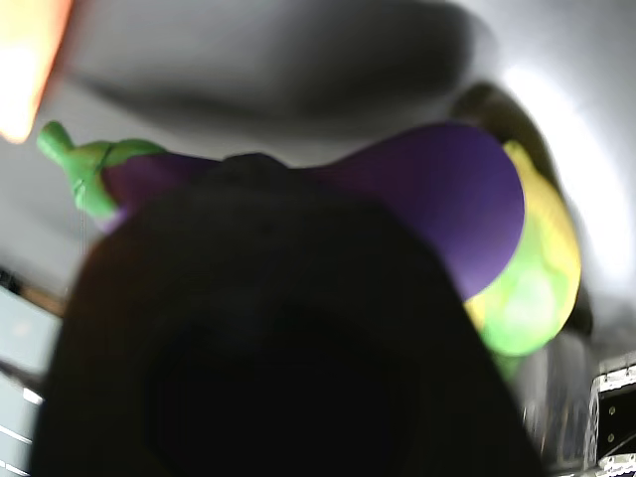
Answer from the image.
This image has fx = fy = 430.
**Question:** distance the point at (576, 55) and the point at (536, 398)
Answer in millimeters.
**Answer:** 167 mm.

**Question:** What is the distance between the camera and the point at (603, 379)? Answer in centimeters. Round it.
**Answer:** 31 cm.

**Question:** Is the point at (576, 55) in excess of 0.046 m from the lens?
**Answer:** Yes.

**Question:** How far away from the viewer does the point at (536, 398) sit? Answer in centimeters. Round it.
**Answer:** 18 cm.

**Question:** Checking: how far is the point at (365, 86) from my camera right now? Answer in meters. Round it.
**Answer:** 0.12 m.

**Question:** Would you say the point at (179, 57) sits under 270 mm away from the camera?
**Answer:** Yes.

